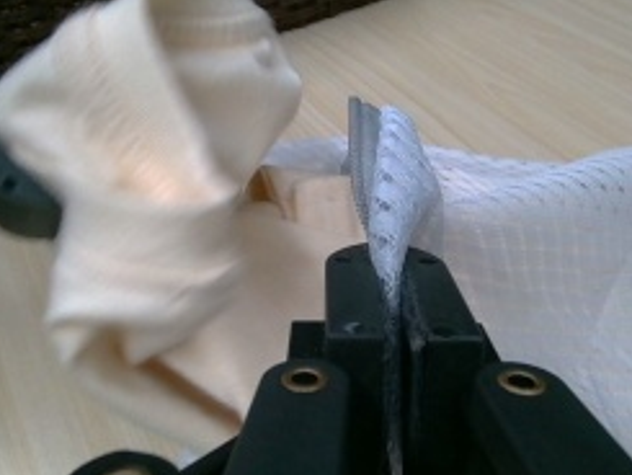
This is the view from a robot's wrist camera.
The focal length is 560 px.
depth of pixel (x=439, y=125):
33.8 centimetres
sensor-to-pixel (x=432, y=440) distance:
7.4 centimetres
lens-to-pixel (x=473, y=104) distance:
34.9 centimetres
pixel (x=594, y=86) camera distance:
35.7 centimetres
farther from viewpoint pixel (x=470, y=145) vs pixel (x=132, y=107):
pixel (x=470, y=145)
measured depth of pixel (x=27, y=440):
22.1 centimetres
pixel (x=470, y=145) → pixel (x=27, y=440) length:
26.4 centimetres
